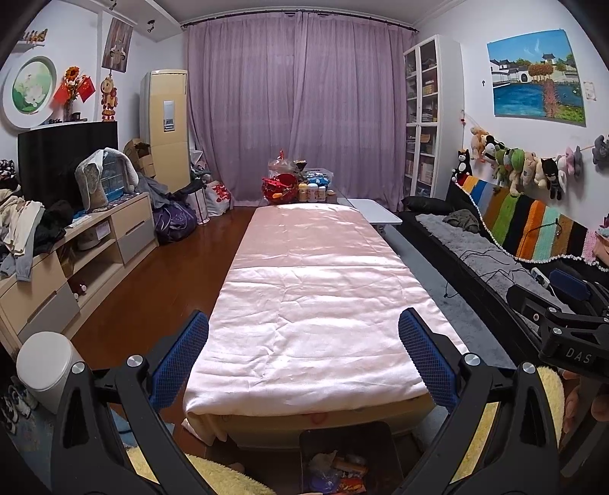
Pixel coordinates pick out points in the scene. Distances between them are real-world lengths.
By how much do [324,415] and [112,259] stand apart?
159.9 centimetres

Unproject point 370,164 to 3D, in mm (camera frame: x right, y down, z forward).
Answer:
(746, -913, 2480)

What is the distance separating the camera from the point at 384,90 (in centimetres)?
212.1

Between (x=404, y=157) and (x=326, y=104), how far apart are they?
1.06 meters

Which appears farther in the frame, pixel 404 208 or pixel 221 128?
pixel 221 128

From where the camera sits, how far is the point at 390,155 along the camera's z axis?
7.975ft

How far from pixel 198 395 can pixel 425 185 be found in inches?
94.12

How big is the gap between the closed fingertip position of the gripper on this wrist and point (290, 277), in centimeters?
49.3

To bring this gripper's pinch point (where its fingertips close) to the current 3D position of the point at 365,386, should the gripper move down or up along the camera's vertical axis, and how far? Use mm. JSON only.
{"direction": "down", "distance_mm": 193}

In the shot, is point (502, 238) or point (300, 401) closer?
point (300, 401)

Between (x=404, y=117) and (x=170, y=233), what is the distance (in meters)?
2.67

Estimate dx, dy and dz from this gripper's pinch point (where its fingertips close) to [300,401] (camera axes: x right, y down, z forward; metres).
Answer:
(-0.007, 0.204, 0.172)

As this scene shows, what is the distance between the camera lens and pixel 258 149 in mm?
2397

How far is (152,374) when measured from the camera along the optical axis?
0.206ft

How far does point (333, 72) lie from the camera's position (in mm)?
2037

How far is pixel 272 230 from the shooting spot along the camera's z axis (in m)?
0.92

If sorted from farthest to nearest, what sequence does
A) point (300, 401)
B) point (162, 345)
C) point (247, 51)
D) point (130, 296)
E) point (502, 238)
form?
point (247, 51) > point (502, 238) > point (130, 296) > point (300, 401) > point (162, 345)

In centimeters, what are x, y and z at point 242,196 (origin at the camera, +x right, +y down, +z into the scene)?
(-73.3, -56.8, 263.8)

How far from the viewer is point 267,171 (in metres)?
2.52

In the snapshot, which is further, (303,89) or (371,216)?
(303,89)

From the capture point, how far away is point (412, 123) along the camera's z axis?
2.10 metres

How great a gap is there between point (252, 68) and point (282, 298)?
8.362 ft

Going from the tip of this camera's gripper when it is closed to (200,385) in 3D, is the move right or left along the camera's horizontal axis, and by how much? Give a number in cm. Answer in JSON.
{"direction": "left", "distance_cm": 17.2}

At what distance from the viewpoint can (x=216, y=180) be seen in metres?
2.48

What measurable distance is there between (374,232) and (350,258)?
26.2 cm

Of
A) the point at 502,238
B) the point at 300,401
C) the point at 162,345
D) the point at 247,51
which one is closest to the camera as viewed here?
the point at 162,345

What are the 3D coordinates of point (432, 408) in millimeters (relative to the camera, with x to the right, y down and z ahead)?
(316, 405, 411)
